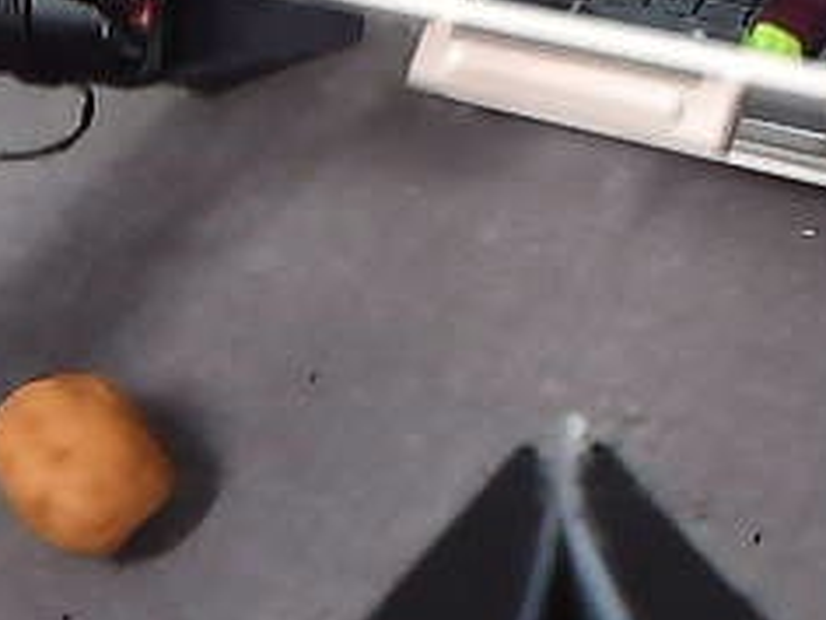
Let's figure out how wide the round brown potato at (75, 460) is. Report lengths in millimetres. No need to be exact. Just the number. 77
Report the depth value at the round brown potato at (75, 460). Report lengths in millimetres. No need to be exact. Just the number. 626
